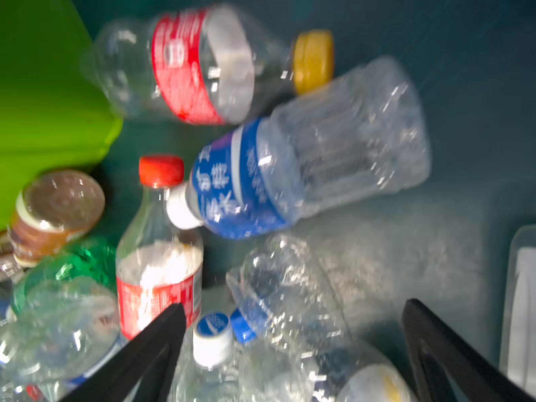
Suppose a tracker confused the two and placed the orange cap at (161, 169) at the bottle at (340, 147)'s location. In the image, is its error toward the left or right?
right
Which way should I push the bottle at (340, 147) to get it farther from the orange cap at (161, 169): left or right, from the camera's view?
right
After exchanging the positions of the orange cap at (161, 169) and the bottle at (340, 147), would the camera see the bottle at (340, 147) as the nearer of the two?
no
